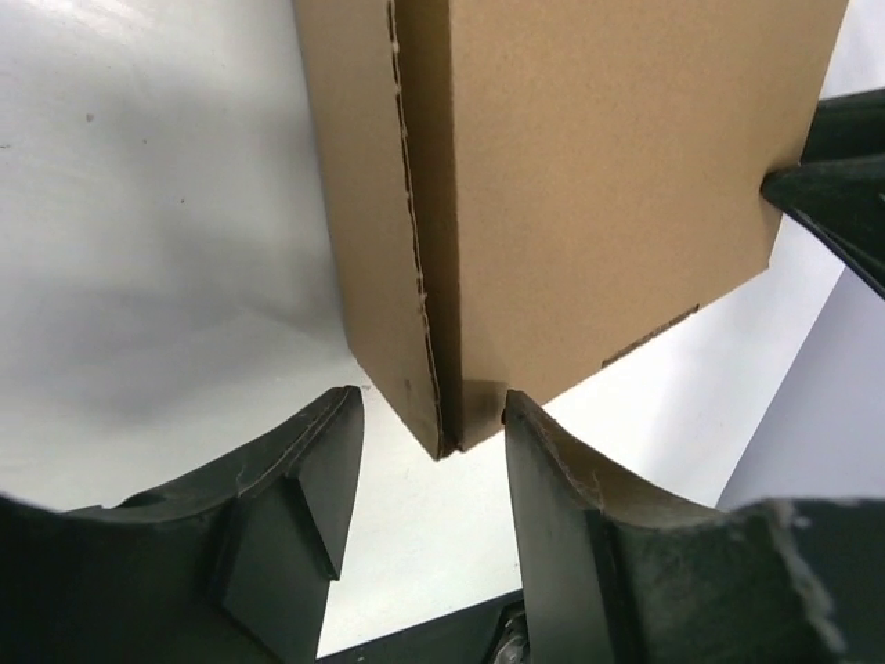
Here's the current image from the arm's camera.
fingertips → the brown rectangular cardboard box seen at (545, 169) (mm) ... 66
